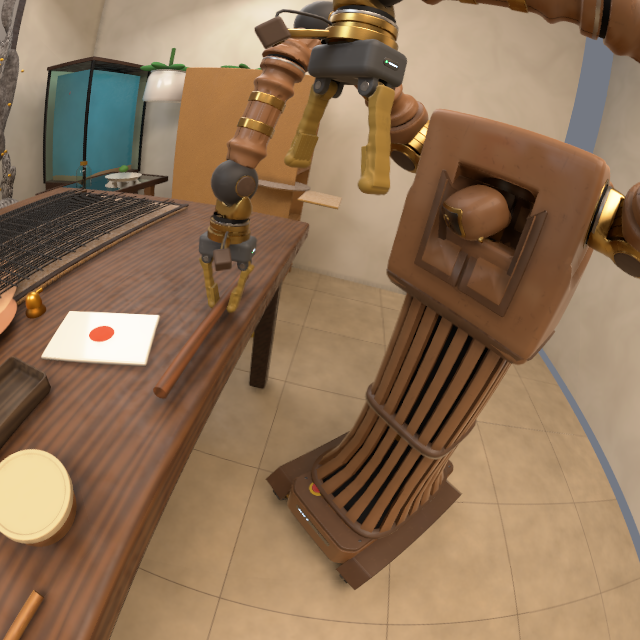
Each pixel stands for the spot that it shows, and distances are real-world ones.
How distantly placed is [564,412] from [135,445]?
2.325 meters

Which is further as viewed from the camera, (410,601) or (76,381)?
(410,601)

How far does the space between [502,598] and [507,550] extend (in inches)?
8.30

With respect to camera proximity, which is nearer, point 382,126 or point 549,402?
point 382,126

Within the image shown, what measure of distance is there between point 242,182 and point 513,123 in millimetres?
2420

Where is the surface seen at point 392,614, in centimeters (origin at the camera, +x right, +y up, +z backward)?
(22.0, -89.3, -70.7)

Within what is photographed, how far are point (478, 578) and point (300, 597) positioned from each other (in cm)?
62.5

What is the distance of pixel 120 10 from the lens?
1572 mm

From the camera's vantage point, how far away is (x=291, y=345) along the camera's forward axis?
178.2 cm

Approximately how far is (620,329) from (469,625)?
76.33 inches

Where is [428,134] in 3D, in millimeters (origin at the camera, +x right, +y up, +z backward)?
(188, 322, -491)

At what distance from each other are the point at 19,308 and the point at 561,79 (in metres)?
3.196

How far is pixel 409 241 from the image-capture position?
0.582 meters

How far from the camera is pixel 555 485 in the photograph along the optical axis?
1.196 meters

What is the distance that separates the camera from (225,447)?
3.779ft

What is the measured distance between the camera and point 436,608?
72.5cm

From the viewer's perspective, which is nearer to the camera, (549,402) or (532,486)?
(532,486)

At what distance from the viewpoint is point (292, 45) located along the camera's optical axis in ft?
1.165

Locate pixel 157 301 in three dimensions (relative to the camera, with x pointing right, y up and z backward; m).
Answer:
(-0.305, 0.035, -0.570)

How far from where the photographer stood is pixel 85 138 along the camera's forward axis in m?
1.571

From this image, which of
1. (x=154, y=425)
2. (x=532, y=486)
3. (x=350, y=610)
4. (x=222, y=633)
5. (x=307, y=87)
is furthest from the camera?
(x=307, y=87)

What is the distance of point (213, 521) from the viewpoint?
89.0 cm

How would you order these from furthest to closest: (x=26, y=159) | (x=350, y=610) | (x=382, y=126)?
1. (x=26, y=159)
2. (x=350, y=610)
3. (x=382, y=126)
